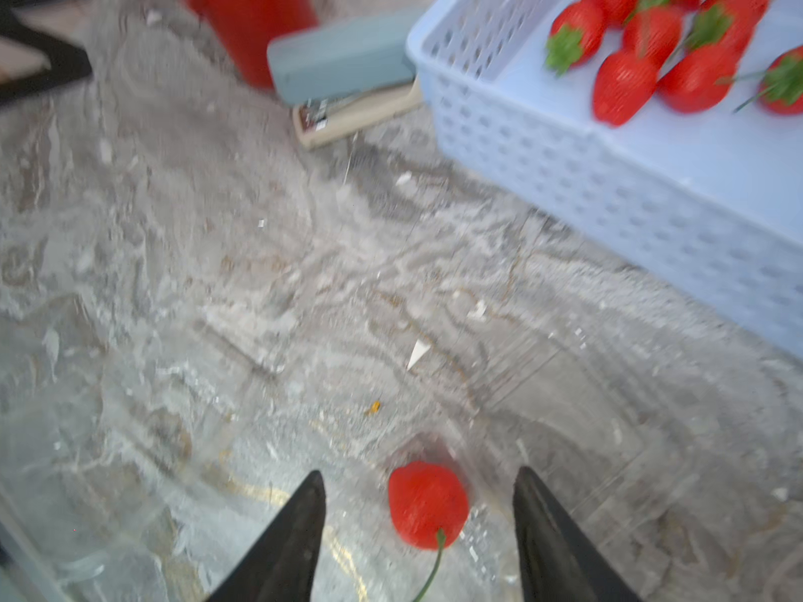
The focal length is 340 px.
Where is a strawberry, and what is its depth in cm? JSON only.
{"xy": [426, 500], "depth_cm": 17.1}
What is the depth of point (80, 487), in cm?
23.2
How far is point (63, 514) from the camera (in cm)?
22.8
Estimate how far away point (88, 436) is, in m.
0.243
